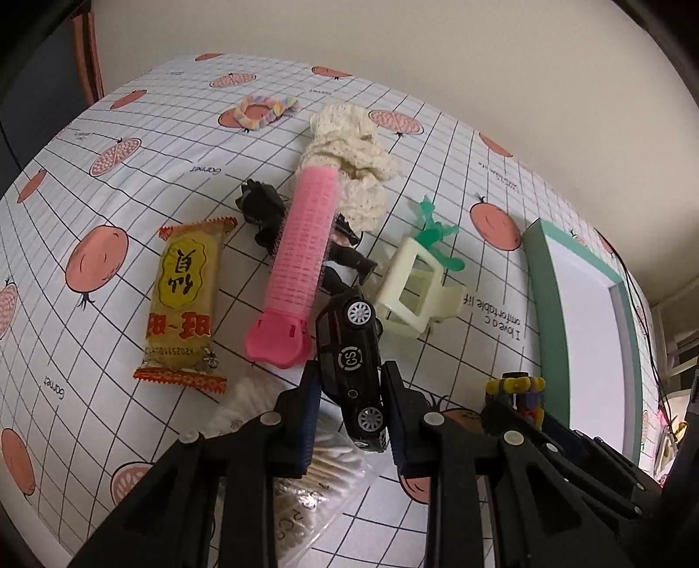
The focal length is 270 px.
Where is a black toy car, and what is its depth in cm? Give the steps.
Location: (348, 328)
Endpoints: (320, 371), (380, 368)
Apparent span = √((380 − 320)² + (371 − 368)²) = 60 px
Physical span ≈ 2.5 cm
Depth = focal length × physical span ÷ apparent span = 270 × 2.5 ÷ 60 = 11.2 cm
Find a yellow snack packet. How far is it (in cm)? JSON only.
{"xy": [178, 354], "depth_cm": 11.1}
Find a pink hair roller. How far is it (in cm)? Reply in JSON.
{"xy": [278, 340], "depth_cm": 11.7}
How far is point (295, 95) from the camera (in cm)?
27.0
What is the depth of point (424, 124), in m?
0.296
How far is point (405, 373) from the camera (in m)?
0.156
